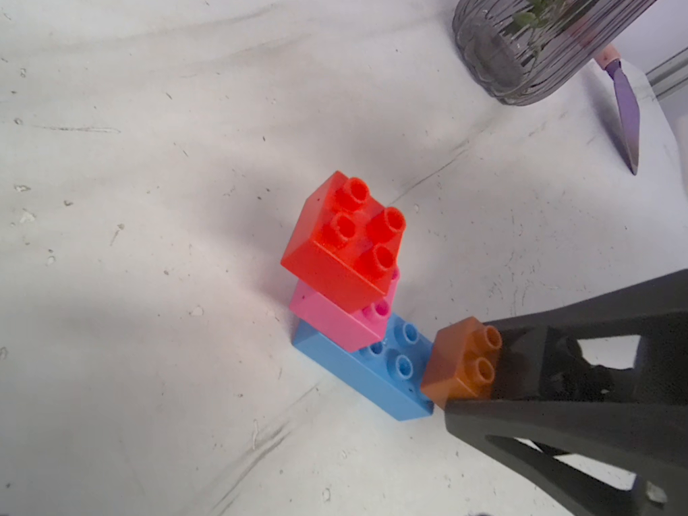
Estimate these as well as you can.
Operator: What is the depth value of the spot at <59, 371>? Use millimetres.
Robot: Approximately 129 mm
Operator: What is the depth value of the spot at <100, 45>? Use millimetres.
Robot: Approximately 185 mm
Operator: What is the depth value of the spot at <363, 505>? Use millimetres.
Robot: Approximately 185 mm
Operator: What is the depth value of the spot at <670, 415>? Use millimetres.
Robot: Approximately 151 mm
Operator: What is the depth value of the spot at <147, 305>? Use millimetres.
Robot: Approximately 156 mm
Operator: What is the depth value of the spot at <12, 469>? Use millimetres.
Robot: Approximately 111 mm
